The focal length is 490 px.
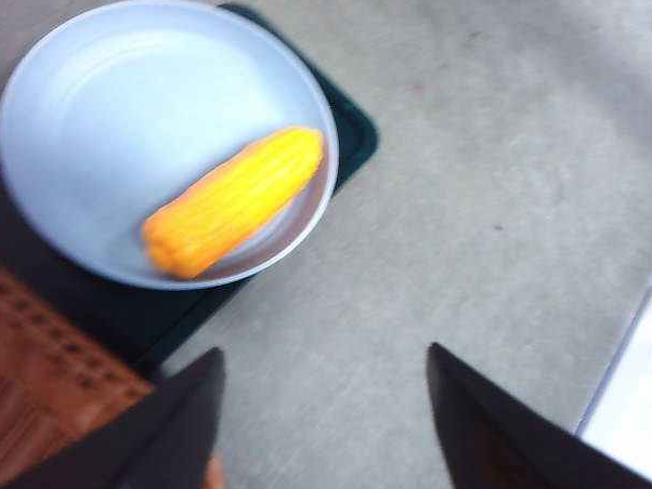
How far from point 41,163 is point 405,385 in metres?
0.27

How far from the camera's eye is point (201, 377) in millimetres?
103

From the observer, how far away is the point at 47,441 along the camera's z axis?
0.26 metres

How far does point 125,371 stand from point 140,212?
0.372 feet

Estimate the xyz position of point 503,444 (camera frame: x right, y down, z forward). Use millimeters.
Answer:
(28, 32, 79)

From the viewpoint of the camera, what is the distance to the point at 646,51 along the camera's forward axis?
1.666 feet

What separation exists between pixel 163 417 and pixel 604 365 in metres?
0.38

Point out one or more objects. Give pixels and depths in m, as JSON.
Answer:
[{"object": "corn", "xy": [234, 200], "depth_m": 0.292}]

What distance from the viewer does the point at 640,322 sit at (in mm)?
394

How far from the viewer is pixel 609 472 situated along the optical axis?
0.228 feet

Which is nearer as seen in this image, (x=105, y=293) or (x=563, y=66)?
(x=105, y=293)

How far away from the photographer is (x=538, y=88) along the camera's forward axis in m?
0.45

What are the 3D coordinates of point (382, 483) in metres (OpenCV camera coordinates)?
(0.035, 0.148, 0.308)

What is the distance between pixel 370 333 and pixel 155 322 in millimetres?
139

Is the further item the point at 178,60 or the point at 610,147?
the point at 610,147

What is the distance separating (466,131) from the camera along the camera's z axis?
0.41 meters

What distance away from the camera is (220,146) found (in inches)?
13.57

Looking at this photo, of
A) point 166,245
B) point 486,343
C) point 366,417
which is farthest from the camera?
point 486,343
